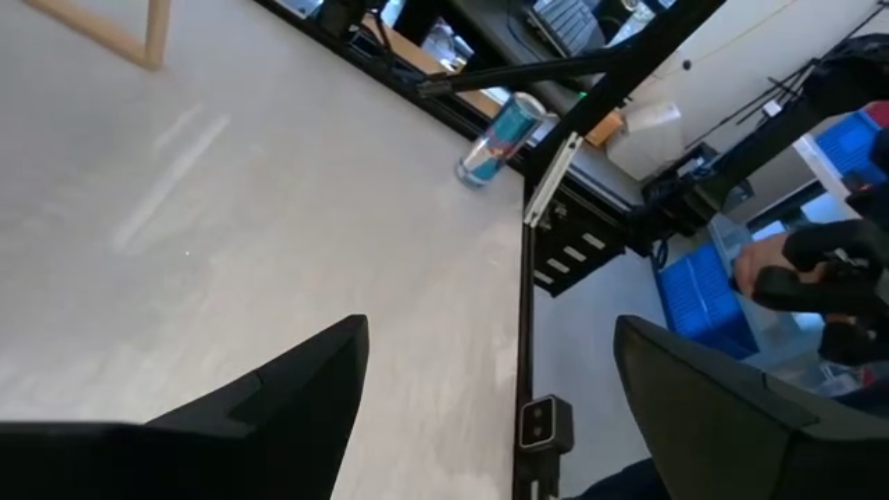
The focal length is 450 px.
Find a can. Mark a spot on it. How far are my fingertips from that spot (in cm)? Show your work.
Where the fingertips would meet: pixel (490, 333), depth ≈ 11.0 cm
Can: pixel (517, 120), depth ≈ 55.7 cm
Forward = object depth - fingertip depth = 55.7 - 11.0 = 44.7 cm
Right of the fingertips ≈ 7.5 cm
Down from the fingertips ≈ -18.6 cm
Straight-line distance = √(forward² + right² + down²) = √(44.7² + 7.5² + (-18.6)²) = 49.0 cm
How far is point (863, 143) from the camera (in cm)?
189.4
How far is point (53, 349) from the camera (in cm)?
27.8
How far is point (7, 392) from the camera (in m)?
0.257
